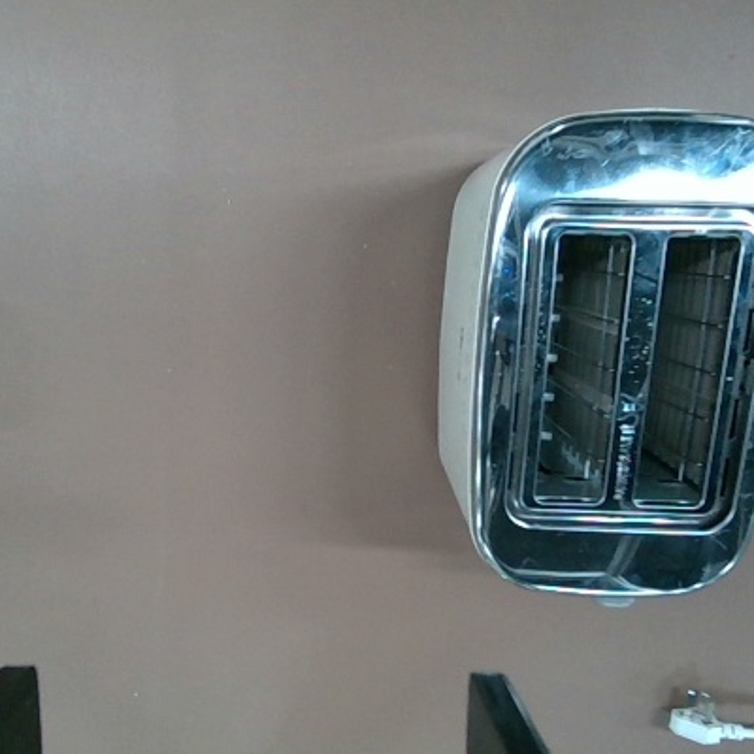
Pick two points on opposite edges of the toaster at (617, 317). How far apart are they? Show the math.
Real span ≈ 24.4 cm
Edge pixels: (587, 592), (641, 112)
Span in the image = sqrt((641 - 587)^2 + (592 - 112)^2) = 483 px
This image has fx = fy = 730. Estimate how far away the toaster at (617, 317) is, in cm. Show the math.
Distance = focal length * real span / span in the image = 730 * 24.4 / 483 = 36.9 cm
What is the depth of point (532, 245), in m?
0.35
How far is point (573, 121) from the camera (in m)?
0.34
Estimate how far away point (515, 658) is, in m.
0.61
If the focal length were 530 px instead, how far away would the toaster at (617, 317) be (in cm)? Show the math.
Distance = focal length * real span / span in the image = 530 * 24.4 / 483 = 26.8 cm
